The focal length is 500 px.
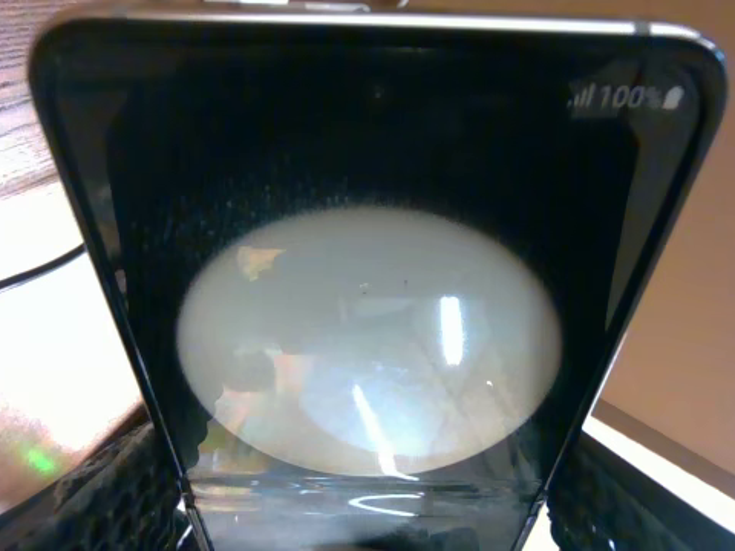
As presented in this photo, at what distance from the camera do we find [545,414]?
0.264 ft

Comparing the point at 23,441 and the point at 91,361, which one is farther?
the point at 91,361

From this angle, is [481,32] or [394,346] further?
[394,346]

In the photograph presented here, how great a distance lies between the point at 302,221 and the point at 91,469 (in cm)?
4.9

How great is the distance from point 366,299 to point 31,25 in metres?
0.215

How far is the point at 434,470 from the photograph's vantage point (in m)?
0.088

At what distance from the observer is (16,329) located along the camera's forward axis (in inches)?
10.58

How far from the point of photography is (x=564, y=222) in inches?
2.48

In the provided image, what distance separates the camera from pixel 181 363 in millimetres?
75

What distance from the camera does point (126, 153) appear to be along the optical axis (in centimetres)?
5.8

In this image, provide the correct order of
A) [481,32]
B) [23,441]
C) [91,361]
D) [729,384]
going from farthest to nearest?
[729,384]
[91,361]
[23,441]
[481,32]

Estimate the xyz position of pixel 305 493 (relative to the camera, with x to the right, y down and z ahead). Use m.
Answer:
(-0.011, 0.041, 0.092)

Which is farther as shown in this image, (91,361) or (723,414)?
(723,414)

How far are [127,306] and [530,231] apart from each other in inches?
2.19

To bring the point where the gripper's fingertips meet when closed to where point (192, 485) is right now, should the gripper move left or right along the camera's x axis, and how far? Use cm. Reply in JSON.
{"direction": "left", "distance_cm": 3.2}

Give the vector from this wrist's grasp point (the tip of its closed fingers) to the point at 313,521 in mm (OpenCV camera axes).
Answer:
(-11, 15, 3)

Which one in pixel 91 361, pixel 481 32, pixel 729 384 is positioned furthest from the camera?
pixel 729 384

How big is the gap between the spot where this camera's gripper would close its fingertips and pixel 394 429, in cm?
1.6

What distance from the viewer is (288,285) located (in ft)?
0.223

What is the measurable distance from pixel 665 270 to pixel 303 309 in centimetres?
69.5

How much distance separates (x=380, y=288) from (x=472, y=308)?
1.3 centimetres

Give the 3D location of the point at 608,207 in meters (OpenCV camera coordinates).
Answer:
(0.030, -0.008, 0.061)

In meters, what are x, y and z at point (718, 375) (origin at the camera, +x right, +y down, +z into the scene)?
(0.486, 0.139, 0.675)

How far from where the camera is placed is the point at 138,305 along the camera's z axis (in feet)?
0.228

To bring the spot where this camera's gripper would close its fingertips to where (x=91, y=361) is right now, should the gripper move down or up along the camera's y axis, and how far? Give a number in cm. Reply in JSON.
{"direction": "down", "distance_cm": 2.7}

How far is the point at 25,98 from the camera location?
0.212 meters
